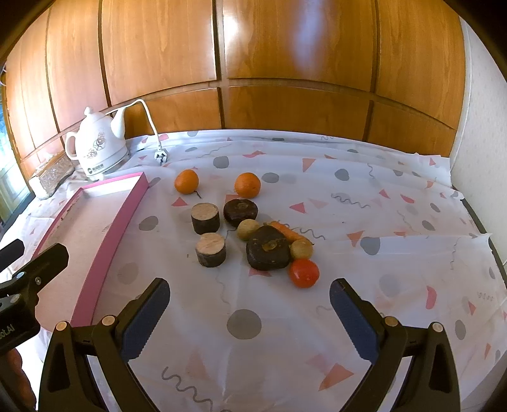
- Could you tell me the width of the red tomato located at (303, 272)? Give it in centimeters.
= 3.0
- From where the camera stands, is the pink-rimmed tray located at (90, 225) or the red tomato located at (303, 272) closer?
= red tomato
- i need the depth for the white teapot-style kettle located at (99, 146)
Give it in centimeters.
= 34.9
